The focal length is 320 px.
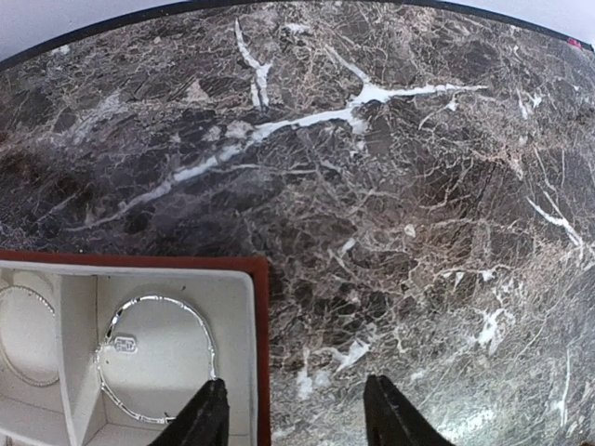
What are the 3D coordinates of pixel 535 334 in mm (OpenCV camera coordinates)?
(168, 76, 165)

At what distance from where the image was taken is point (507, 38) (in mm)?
210

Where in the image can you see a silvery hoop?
(210, 340)

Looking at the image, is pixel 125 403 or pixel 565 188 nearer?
pixel 125 403

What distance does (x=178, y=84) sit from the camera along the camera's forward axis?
0.167m

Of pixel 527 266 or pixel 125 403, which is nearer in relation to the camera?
pixel 125 403

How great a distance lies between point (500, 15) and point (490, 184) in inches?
8.01

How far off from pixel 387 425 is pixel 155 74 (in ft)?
0.660

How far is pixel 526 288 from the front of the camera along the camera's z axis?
0.556 feet

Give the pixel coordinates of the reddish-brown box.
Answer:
(264, 334)

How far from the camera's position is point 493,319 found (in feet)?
0.535

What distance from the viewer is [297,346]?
0.150 meters

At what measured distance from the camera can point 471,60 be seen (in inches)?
7.71

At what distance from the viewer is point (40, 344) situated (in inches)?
5.07

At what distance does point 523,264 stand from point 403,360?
107mm

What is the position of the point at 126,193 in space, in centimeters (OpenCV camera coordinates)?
(-8.6, -1.6, 15.3)

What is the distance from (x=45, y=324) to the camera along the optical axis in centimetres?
13.1

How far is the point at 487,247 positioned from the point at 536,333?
78mm

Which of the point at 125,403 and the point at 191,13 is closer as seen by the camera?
the point at 125,403
